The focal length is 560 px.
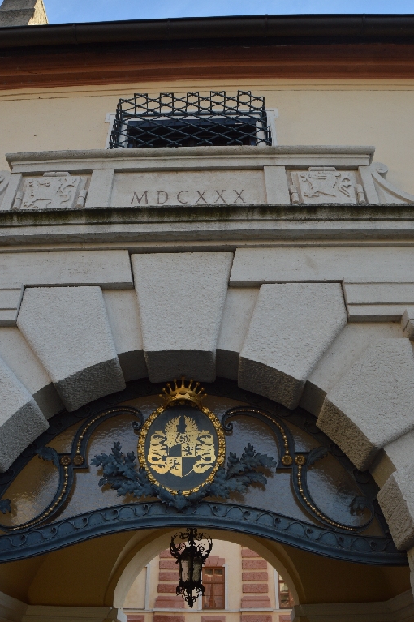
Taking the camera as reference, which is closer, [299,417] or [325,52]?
[299,417]

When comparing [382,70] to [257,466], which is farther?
[382,70]

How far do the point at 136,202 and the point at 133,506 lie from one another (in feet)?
7.07

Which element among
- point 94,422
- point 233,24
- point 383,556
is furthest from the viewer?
point 233,24

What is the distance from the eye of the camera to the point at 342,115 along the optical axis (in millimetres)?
5187

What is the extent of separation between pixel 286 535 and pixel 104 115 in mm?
4024

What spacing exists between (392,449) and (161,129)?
3571 mm

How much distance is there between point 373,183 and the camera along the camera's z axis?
4212 mm

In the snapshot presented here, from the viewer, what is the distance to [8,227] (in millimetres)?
3936

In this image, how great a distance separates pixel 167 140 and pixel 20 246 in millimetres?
1786

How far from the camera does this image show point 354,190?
4.19m

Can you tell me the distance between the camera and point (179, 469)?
345cm

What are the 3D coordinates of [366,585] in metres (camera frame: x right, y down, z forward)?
(1.60, 2.76, 5.64)

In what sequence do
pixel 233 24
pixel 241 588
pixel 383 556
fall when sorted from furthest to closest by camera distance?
pixel 241 588
pixel 233 24
pixel 383 556

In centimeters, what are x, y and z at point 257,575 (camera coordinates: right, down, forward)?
(123, 641, 1357)

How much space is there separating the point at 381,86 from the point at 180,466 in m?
4.18

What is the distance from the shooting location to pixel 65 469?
3551 millimetres

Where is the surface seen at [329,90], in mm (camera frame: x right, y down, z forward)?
(1197, -2164, 5448)

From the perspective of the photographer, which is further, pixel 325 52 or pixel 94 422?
pixel 325 52

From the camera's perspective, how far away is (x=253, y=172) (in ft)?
14.2

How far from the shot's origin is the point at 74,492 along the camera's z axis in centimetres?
347

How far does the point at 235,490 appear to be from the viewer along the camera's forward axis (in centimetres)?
341

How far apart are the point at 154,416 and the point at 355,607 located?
3.45 metres
